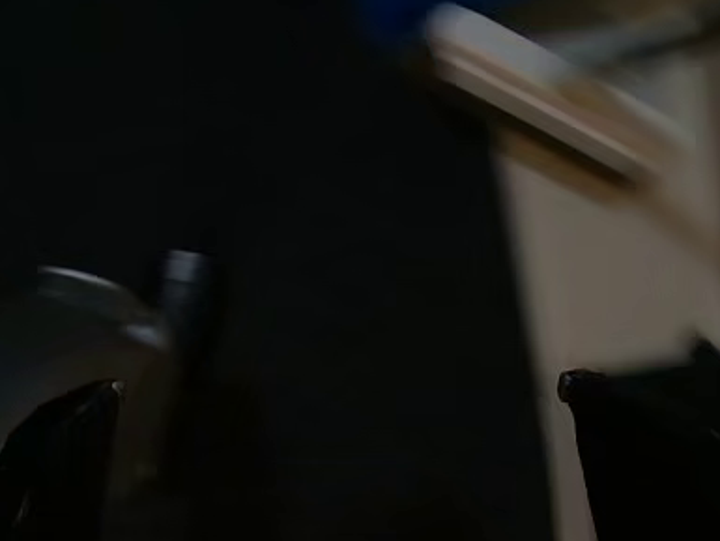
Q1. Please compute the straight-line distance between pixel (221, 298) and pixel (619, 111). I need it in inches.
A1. about 12.3 inches

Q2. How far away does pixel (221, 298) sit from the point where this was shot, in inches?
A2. about 21.9 inches

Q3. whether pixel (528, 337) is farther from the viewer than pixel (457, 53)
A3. yep

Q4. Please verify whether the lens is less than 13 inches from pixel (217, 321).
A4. nope

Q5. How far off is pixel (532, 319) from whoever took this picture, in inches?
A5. about 24.0 inches

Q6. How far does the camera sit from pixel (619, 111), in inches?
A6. about 21.5 inches

